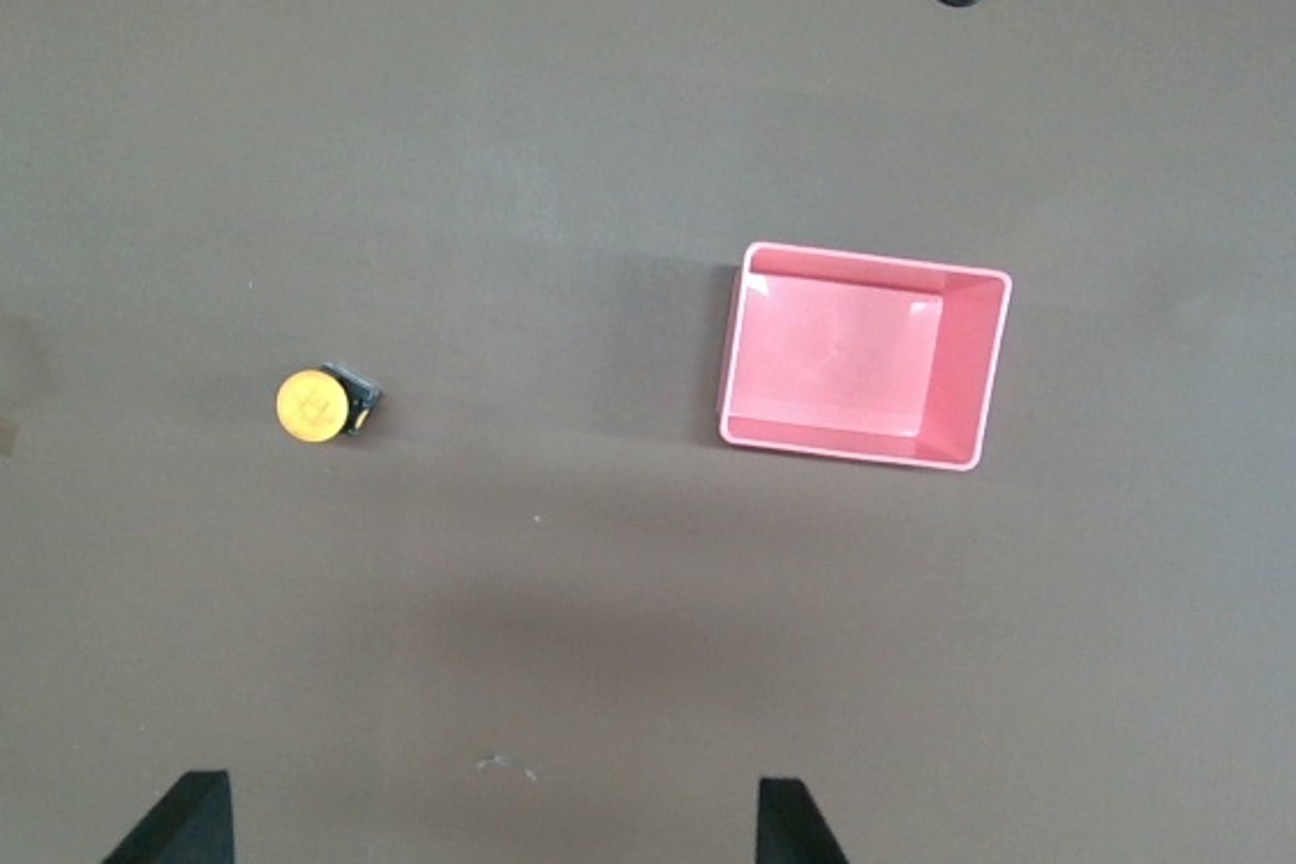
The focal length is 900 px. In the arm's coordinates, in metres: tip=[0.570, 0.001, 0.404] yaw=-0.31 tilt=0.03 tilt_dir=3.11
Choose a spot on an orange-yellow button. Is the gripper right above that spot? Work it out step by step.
Orange-yellow button: pixel (317, 403)
Where the gripper would land: (559, 488)
Gap right in the picture ≈ -0.128 m
Gap up in the picture ≈ 0.060 m
Picture right, in the arm's axes = (cos(yaw), sin(yaw)) = (cos(-0.31), sin(-0.31)) = (0.952, -0.305)
Picture up, in the arm's axes = (-sin(yaw), cos(yaw)) = (0.305, 0.952)
Move = gap right * picture right + gap up * picture up = -0.128 * (0.952, -0.305) + 0.060 * (0.305, 0.952) = (-0.104, 0.096) m
Goal = tip + move = (0.570, 0.001) + (-0.104, 0.096) = (0.466, 0.097) m
Distance to move = sqrt((-0.104)^2 + 0.096^2) = 0.142 m
Lined up (within 0.02 m)? 0.142 >= 0.02, so no
